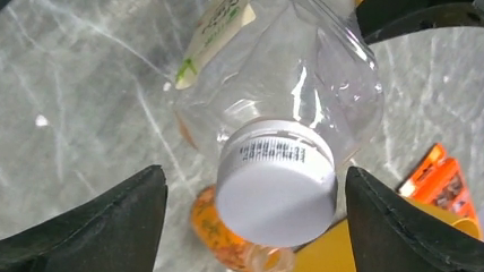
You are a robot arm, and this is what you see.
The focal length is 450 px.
In a top-to-bottom list of what's in the photo, would the white cap at [277, 178] be placed ahead of the orange bottle at [267, 263]?
A) no
B) yes
B)
If the two objects were slid sideways until they lined up along the camera's line of sight, which would block the other from view, the white cap at [277, 178] or the orange bottle at [267, 263]?
A) the white cap
B) the orange bottle
A)
If this photo were rotated 180 degrees, which would then sit nearer the top edge, the orange bottle at [267, 263] or the white cap at [277, 178]?
A) the white cap
B) the orange bottle
B)
